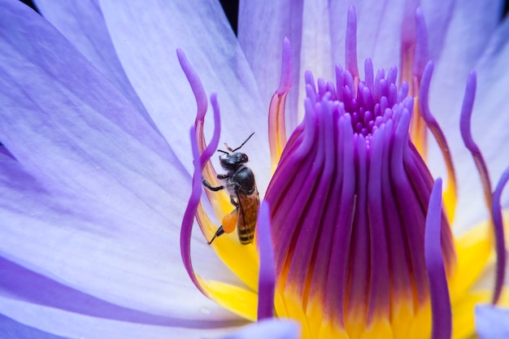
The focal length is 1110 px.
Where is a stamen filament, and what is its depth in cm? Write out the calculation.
Pixel: (440, 141)
Edges: (427, 64), (451, 223)
Apparent size = sqrt((451 - 427)^2 + (223 - 64)^2) = 161 px
Physical size: about 1.7 cm
Depth = focal length * physical size / apparent size = 1110 * 1.7 / 161 = 11.7 cm
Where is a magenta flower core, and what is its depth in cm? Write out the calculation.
Pixel: (353, 203)
Edges: (348, 71), (355, 325)
Apparent size = sqrt((355 - 348)^2 + (325 - 71)^2) = 254 px
Physical size: about 2.5 cm
Depth = focal length * physical size / apparent size = 1110 * 2.5 / 254 = 10.9 cm
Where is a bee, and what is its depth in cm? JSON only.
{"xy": [237, 194], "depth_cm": 11.4}
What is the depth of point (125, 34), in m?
0.12
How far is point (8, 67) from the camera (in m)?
0.11
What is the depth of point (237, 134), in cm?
12.4
